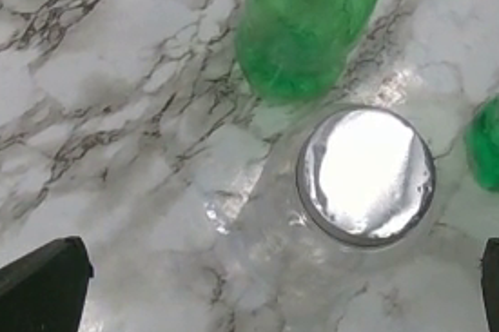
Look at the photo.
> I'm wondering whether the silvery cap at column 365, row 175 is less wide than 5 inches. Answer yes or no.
yes
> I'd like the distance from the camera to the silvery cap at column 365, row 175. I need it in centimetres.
The camera is 26.3 centimetres from the silvery cap at column 365, row 175.
